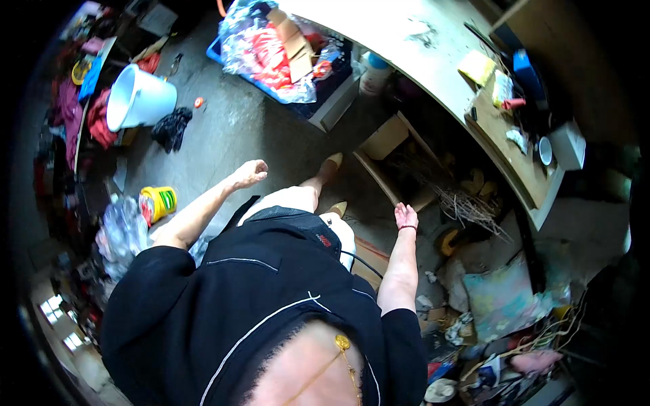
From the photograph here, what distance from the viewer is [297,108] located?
1.16 meters

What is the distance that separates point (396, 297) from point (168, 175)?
1.85m

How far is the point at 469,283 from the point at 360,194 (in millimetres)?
922

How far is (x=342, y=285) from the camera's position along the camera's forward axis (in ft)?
0.86

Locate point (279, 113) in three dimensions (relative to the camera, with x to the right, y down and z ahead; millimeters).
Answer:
(-307, -597, 1160)

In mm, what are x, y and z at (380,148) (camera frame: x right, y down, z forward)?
(235, -282, 905)

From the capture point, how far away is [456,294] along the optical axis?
1135 millimetres

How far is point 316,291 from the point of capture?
0.24 metres

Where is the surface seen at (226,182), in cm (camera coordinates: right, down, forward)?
(-22.9, -6.3, 42.7)

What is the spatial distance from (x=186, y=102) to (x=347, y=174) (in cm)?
137.2

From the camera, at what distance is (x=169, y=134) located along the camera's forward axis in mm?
1225

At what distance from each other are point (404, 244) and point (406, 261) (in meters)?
0.07

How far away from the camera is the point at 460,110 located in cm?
45.2

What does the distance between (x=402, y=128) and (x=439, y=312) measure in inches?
54.38

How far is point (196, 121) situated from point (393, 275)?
1.63 m

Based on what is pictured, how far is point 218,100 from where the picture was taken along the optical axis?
1.17m

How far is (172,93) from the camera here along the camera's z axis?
114.9cm

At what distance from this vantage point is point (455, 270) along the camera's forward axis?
3.816ft

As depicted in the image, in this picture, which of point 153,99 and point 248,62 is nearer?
point 248,62
